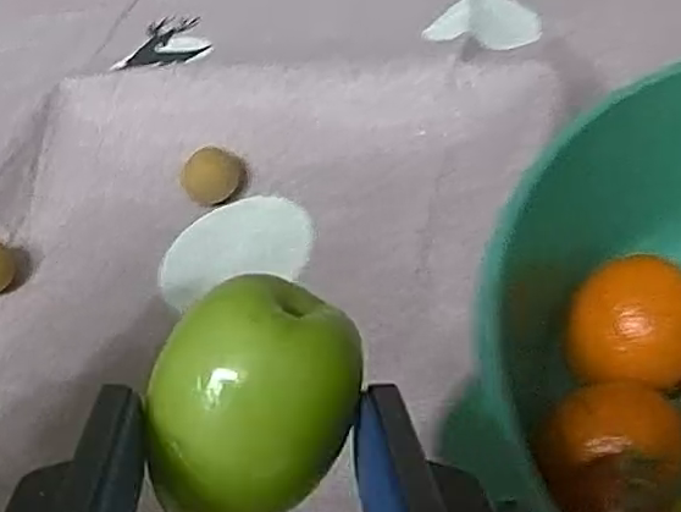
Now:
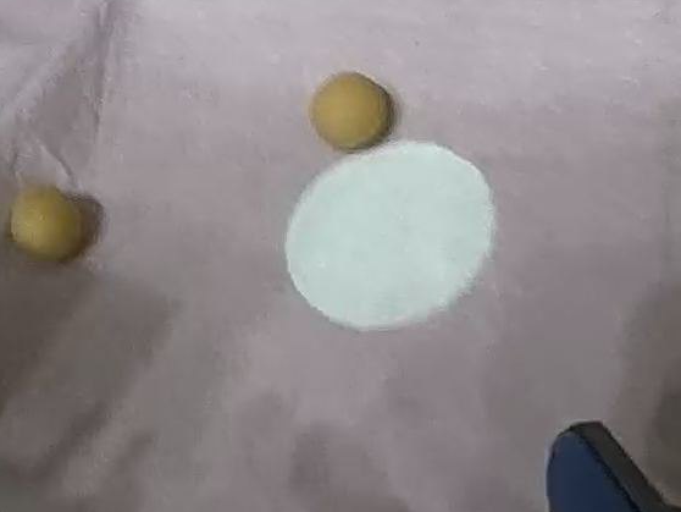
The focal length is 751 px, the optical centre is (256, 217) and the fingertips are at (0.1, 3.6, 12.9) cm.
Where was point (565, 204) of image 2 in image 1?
[363, 228]
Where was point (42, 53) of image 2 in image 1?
out of view
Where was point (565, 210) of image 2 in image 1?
[363, 232]
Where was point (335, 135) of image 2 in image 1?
[200, 194]
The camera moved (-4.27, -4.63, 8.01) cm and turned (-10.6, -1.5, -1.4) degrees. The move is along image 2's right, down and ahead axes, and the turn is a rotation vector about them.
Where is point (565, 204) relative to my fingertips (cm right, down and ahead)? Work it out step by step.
Same point in image 1: (363, 228)
Lens distortion: too large to triangulate
Depth ~ 21.5 cm
Right of the camera ~ 9.4 cm
Down from the camera ~ -0.4 cm
Offset = (right, down, depth) - fingertips = (9.4, -0.4, 21.5) - (0.1, 3.6, 12.9) = (9.3, -4.0, 8.6) cm
Between the fingers? no
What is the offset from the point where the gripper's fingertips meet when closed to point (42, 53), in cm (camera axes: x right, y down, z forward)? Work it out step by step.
Same point in image 1: out of view, so can't triangulate
Depth ~ 31.0 cm
Right of the camera ~ -9.3 cm
Down from the camera ~ -7.1 cm
Offset = (right, down, depth) - fingertips = (-9.3, -7.1, 31.0) - (0.1, 3.6, 12.9) = (-9.4, -10.7, 18.1) cm
Between the fingers? no
